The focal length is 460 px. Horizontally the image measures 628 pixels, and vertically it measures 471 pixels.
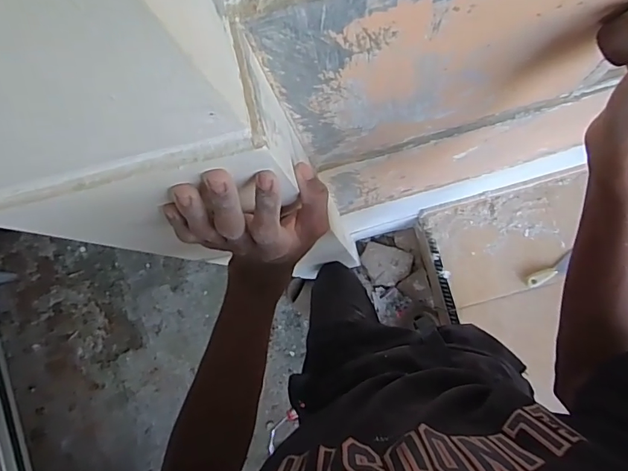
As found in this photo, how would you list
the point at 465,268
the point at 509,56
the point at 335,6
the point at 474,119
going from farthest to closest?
1. the point at 465,268
2. the point at 474,119
3. the point at 509,56
4. the point at 335,6

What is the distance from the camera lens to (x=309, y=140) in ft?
1.520

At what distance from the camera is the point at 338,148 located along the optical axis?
513 mm

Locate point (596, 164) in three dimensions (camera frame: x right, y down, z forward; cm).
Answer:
(24.0, -6.1, 37.2)

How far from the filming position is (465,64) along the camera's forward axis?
0.381 meters

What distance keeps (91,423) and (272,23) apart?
1688 millimetres

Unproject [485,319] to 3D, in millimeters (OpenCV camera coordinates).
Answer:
(456, 224, 1183)

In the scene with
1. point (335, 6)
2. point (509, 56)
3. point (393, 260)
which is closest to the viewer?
point (335, 6)

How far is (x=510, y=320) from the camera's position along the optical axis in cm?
117.6

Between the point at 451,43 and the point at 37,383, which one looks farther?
the point at 37,383

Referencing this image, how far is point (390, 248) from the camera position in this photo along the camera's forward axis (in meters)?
1.457

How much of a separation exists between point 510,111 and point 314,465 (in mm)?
447

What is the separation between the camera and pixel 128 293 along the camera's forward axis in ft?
5.208

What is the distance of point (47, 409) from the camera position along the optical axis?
1605 millimetres

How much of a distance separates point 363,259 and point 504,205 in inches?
19.41

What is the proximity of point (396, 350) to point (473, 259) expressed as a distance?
68.2 centimetres

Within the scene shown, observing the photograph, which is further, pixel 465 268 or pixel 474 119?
pixel 465 268

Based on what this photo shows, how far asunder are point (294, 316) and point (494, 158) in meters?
0.890

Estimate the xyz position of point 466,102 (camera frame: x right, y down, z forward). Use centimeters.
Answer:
(15.8, -13.7, 46.6)

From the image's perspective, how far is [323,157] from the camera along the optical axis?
0.531m

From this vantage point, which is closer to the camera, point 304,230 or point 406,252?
point 304,230

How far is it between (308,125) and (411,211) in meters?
0.791

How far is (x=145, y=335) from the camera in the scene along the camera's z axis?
1585mm
